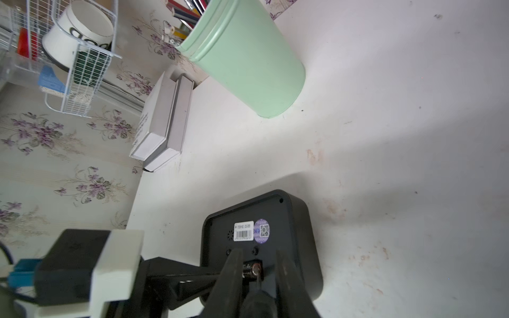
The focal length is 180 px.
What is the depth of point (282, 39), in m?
0.232
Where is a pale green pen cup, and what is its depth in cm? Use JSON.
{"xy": [236, 44], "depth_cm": 19.4}
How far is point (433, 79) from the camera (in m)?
0.165
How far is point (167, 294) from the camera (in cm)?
17.6
